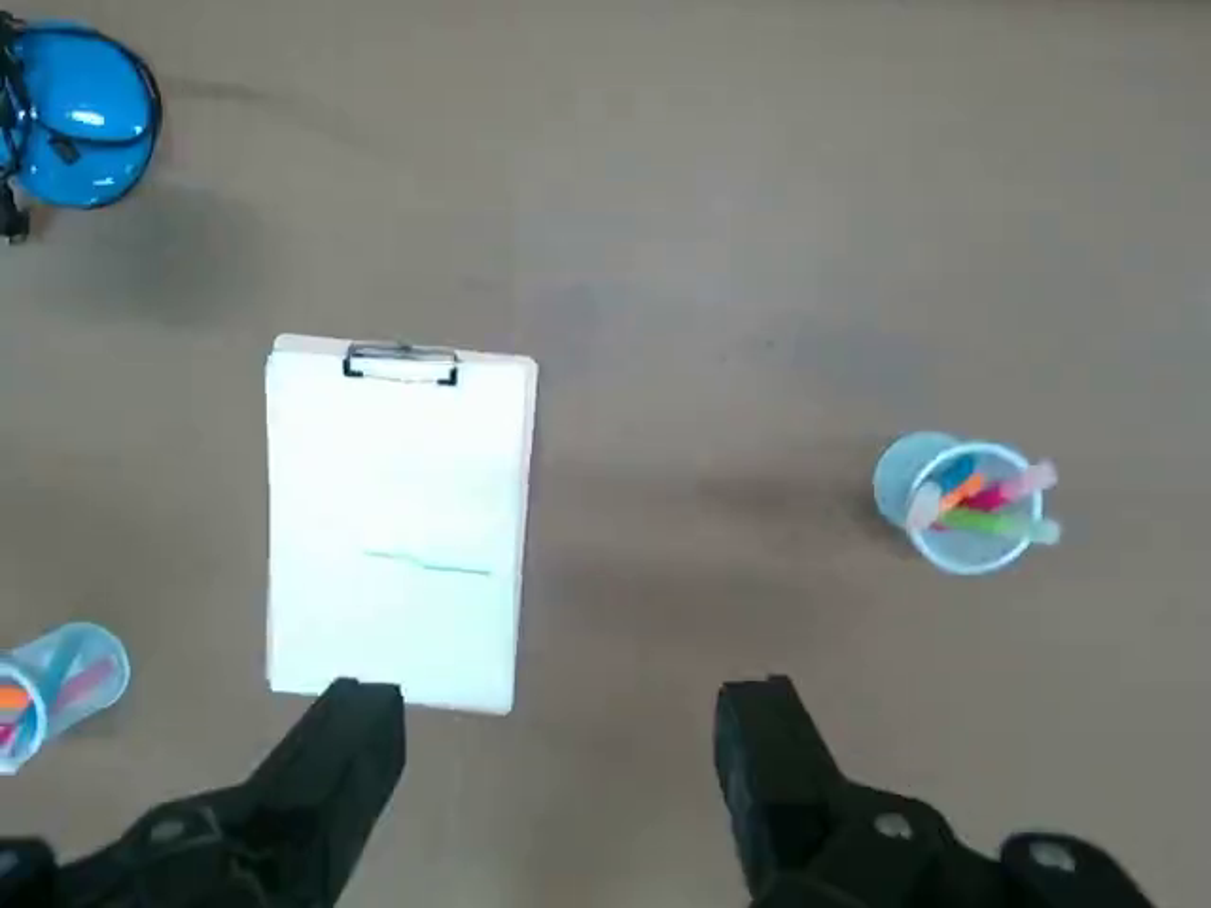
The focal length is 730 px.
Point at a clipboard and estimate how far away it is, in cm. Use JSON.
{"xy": [402, 443], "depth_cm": 60.5}
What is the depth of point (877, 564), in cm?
59.7
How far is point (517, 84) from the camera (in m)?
0.56
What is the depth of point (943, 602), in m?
0.60
